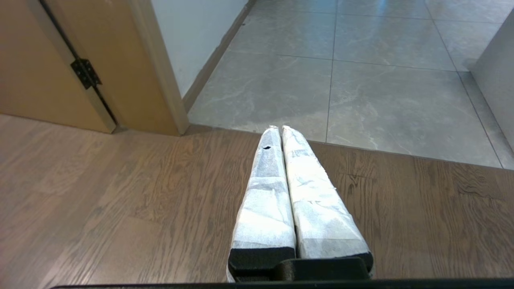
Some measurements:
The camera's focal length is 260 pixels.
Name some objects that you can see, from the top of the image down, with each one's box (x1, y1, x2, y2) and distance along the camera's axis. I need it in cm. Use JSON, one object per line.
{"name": "wooden door", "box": [0, 0, 115, 132], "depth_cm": 95.3}
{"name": "black door hinge", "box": [71, 58, 102, 89], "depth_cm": 90.5}

